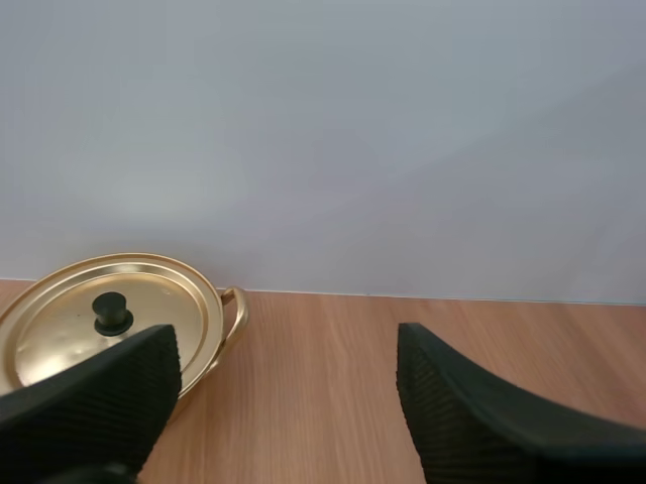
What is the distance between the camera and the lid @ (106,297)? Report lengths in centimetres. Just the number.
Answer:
30.8
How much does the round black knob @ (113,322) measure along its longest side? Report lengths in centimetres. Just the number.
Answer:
3.4
